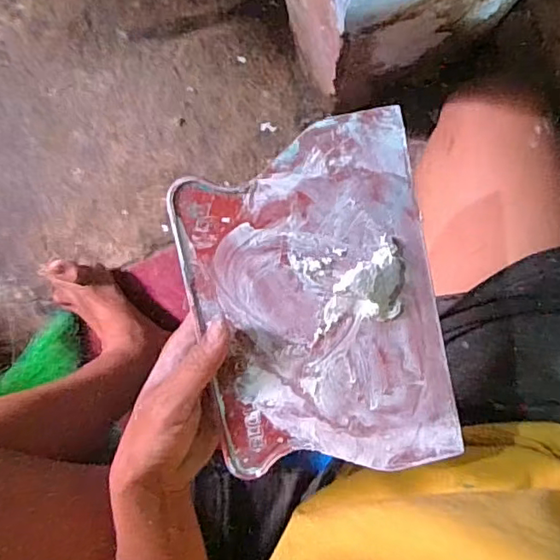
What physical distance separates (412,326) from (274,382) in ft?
0.296

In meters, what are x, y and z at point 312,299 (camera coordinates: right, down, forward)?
(0.019, 0.011, 0.326)

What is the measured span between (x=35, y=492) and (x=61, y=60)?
577 mm

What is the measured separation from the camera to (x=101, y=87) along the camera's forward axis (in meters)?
0.737

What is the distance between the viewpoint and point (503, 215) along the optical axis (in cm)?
46.2

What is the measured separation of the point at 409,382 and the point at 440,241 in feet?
0.616

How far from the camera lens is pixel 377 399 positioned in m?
0.335

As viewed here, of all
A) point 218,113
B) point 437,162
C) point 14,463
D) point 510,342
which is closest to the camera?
point 14,463

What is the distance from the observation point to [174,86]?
72.9 cm

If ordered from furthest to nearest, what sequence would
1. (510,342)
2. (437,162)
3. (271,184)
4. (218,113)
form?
(218,113), (437,162), (510,342), (271,184)

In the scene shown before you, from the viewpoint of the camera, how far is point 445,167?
49.7 centimetres

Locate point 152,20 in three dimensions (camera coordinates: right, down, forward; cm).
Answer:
(-17.2, -34.9, 74.3)

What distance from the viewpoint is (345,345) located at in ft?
1.084

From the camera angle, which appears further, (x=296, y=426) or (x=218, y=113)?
(x=218, y=113)

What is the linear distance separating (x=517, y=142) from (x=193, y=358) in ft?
1.126

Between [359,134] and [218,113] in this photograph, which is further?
[218,113]

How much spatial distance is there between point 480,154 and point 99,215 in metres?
0.484

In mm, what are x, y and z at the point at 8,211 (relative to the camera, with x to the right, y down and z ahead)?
(-367, -93, 745)

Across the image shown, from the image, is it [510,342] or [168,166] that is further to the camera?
[168,166]

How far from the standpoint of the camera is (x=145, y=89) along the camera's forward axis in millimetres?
733

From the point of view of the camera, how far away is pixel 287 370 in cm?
32.8

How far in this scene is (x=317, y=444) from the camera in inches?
13.12

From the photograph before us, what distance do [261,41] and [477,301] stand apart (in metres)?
0.457
